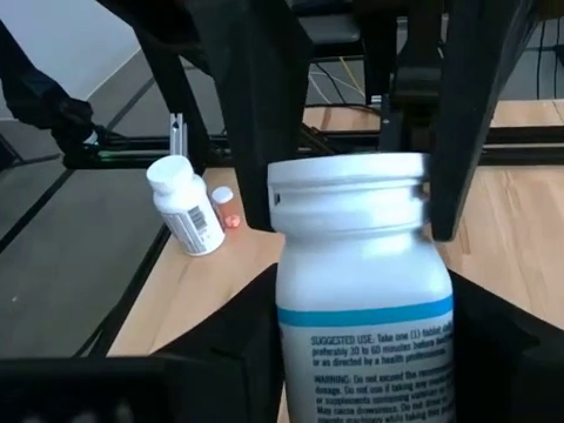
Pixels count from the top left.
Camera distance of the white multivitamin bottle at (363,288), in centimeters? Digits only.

7.4

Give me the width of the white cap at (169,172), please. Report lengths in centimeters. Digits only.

5.2

